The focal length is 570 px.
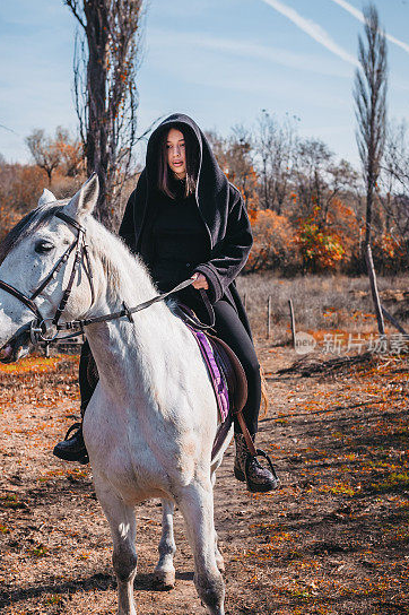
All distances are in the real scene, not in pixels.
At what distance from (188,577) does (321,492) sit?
2.08m

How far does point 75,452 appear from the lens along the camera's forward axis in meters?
3.52

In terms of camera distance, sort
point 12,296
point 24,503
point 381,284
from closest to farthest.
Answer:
point 12,296 → point 24,503 → point 381,284

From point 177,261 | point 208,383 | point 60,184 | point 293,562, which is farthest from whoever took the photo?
point 60,184

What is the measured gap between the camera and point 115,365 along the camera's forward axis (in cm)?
248

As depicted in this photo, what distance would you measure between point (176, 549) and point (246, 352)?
6.61ft

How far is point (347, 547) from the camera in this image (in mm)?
4357

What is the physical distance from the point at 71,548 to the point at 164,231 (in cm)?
262

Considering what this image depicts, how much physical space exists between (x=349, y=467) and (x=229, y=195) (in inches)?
156

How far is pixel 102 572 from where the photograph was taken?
395 centimetres

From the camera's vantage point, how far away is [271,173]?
142 feet

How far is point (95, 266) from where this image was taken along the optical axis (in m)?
2.38

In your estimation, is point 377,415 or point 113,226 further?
point 113,226

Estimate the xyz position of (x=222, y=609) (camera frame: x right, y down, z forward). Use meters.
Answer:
(0.09, 1.50, 2.76)

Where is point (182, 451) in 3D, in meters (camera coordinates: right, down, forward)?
(-0.10, 0.66, 2.56)

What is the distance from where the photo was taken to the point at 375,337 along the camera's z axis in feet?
49.3

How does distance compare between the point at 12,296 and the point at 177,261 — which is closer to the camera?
the point at 12,296

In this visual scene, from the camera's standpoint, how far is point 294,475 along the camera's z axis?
20.1ft

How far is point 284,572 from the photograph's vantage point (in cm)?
396

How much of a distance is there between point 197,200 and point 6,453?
4.61m

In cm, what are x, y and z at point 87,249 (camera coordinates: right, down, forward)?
(-48, -24, 233)

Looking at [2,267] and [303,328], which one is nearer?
[2,267]

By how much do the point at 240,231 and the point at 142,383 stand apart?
1.41 m
